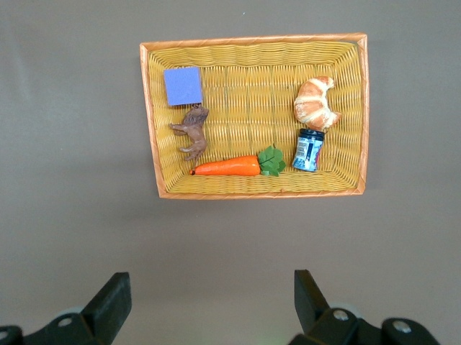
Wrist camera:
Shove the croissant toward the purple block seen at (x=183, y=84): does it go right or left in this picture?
left

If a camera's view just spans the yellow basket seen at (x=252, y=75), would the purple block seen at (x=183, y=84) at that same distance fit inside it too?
yes

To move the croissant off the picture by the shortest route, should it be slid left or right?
right

